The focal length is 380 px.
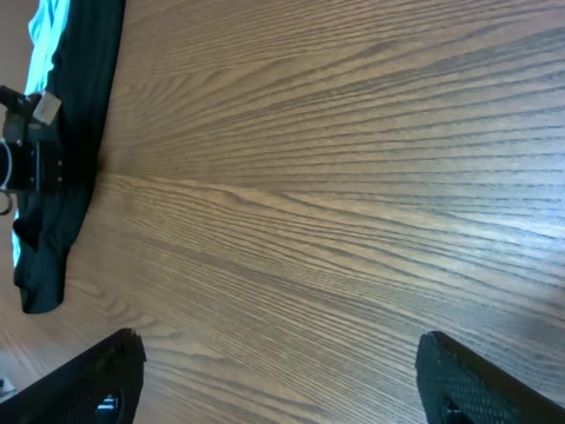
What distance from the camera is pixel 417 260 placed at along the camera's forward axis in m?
0.258

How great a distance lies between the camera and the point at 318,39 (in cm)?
32.1

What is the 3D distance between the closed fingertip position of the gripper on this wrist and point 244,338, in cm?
27.4

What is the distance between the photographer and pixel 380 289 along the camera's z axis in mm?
274

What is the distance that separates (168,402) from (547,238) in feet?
1.298

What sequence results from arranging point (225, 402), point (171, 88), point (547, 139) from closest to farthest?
point (547, 139)
point (225, 402)
point (171, 88)

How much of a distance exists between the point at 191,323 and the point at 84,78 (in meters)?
0.417

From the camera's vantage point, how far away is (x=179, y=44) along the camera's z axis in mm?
447

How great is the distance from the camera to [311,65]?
0.324m

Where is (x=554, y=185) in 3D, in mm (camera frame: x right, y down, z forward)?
(152, -15, 213)

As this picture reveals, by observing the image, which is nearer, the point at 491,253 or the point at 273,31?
the point at 491,253

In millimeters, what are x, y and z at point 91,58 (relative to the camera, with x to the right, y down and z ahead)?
(-287, -231, 566)

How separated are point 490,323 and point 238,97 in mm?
288

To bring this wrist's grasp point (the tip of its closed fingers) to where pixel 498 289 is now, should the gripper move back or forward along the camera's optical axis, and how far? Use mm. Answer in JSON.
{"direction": "forward", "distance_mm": 133}

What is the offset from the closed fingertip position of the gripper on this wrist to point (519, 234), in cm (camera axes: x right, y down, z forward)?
(13.9, -2.1, 12.7)

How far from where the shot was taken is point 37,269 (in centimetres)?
61.9

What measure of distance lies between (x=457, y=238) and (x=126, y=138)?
17.06 inches

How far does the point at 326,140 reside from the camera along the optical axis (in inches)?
12.20

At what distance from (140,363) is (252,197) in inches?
10.55

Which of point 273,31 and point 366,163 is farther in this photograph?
point 273,31

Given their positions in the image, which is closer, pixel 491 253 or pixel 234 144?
pixel 491 253

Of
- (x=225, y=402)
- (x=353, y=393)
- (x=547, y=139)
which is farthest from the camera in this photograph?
(x=225, y=402)

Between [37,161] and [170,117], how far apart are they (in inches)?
6.70

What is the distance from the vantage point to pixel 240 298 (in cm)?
36.0

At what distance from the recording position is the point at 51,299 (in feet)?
2.014

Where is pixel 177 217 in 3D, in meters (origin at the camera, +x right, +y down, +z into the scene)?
(-0.118, 0.006, 0.428)

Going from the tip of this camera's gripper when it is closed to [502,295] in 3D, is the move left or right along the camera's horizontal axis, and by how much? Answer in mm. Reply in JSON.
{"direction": "right", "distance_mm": 131}
